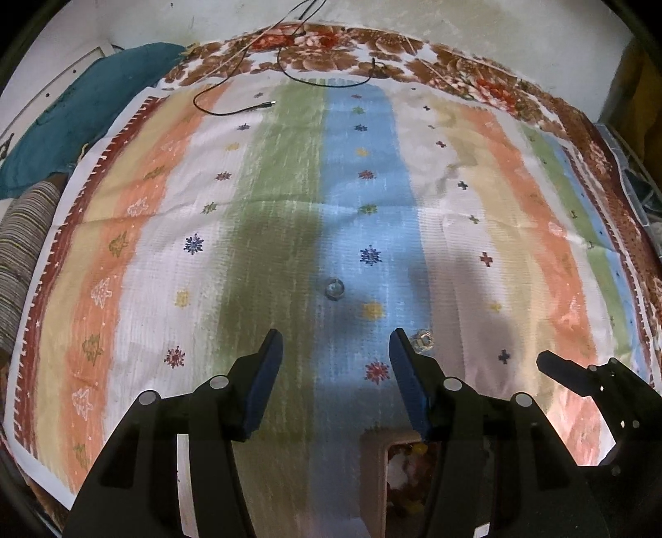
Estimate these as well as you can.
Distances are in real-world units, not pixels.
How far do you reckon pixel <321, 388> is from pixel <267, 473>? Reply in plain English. 91 millimetres
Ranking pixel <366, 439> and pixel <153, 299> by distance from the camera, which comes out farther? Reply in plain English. That's pixel <153, 299>.
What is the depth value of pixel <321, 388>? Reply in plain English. 198 millimetres, roughly.
